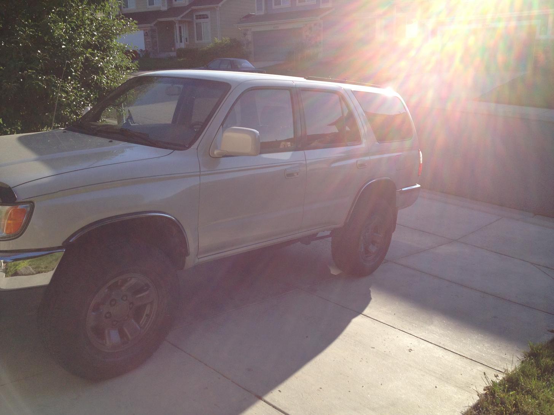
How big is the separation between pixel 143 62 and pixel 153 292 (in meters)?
41.1

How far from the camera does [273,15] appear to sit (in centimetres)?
4366

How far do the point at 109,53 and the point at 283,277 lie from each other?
4.49 metres

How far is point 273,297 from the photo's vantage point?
16.9 feet

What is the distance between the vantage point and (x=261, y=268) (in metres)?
5.88

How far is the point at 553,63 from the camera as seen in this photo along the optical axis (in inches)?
1087

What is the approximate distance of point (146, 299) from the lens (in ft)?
12.3

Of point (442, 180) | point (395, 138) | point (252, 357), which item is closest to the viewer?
point (252, 357)

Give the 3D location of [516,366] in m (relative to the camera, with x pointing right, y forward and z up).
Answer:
(1.80, 4.19, -1.20)

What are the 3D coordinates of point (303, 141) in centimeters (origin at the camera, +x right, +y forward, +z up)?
(23, 482, 57)

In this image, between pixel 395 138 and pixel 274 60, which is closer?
pixel 395 138

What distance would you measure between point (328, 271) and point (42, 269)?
339 cm

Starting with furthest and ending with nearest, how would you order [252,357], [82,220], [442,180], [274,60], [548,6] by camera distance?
1. [274,60]
2. [548,6]
3. [442,180]
4. [252,357]
5. [82,220]

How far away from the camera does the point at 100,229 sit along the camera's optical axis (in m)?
3.50

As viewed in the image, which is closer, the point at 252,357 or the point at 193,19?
the point at 252,357

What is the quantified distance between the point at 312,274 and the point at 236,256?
826mm

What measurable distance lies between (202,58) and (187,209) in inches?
1546

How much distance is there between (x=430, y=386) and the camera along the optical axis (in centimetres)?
391

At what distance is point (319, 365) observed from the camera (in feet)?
13.3

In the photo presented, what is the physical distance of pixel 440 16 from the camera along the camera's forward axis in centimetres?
3369

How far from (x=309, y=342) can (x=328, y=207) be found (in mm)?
1331

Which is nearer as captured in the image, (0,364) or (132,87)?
(0,364)

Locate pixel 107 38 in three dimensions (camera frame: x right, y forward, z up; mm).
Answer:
(-2427, 7957, 2416)
